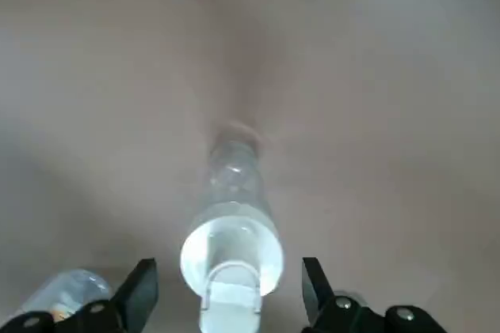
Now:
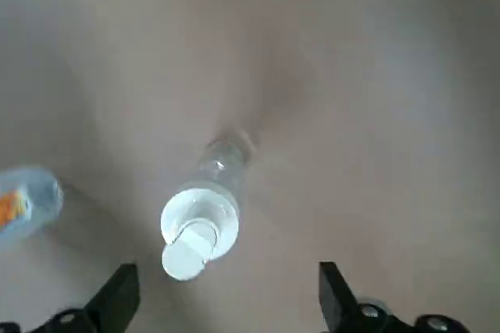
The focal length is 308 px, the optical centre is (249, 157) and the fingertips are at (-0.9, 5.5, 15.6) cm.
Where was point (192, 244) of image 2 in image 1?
[232, 299]
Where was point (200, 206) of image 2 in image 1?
[218, 239]
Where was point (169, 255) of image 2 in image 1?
[210, 325]
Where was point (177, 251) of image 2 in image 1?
[217, 316]
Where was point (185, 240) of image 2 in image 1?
[220, 298]
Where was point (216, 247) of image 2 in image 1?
[262, 284]
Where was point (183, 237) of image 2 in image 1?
[216, 296]
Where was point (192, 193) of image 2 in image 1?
[206, 228]
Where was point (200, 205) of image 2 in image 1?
[218, 238]
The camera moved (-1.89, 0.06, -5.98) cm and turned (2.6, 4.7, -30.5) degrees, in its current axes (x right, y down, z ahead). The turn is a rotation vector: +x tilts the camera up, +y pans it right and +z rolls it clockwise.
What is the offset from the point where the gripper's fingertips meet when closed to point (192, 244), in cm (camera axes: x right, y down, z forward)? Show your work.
Match in image 1: (232, 299)
Lens distortion: small
Without the rotation = (232, 299) rotated by (-2.6, -4.7, 30.5) degrees = (131, 282)
Disparity in x = 131 - 192 = -61 px
Pixels from centre = 131 - 249 = -118 px
Depth = (focal length · move right - pixels from centre · move ahead) / disparity = (308 · (-1.89) - (-118) · (-5.98)) / (-61) = (-582.12 - 705.64) / (-61) = -1287.76 / (-61) = 21.1 cm
Right of the camera = (x - centre x) · depth / focal length = (192 - 249) · 21.1 / 308 = -3.9 cm
Down from the camera = (y - centre y) · depth / focal length = (244 - 157) · 21.1 / 308 = 6.0 cm
Offset = (right, down, depth) - fingertips = (-3.9, 6.0, 21.1) - (-0.9, 5.5, 15.6) = (-3.0, 0.5, 5.5) cm
Would closing now pinch that exact spot? no
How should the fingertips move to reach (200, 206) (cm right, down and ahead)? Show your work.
Match in image 1: (218, 239)
Lens distortion: small
Without the rotation = (218, 239) rotated by (-2.6, -4.7, 30.5) degrees = (151, 220)
Disparity in x = 151 - 200 = -49 px
Pixels from centre = 151 - 249 = -98 px
Depth = (focal length · move right - pixels from centre · move ahead) / disparity = (308 · (-1.89) - (-98) · (-5.98)) / (-49) = (-582.12 - 586.04) / (-49) = -1168.16 / (-49) = 23.8 cm
Right of the camera = (x - centre x) · depth / focal length = (200 - 249) · 23.8 / 308 = -3.8 cm
Down from the camera = (y - centre y) · depth / focal length = (206 - 157) · 23.8 / 308 = 3.8 cm
Offset = (right, down, depth) - fingertips = (-3.8, 3.8, 23.8) - (-0.9, 5.5, 15.6) = (-2.9, -1.7, 8.2) cm
Would closing now pinch that exact spot? no
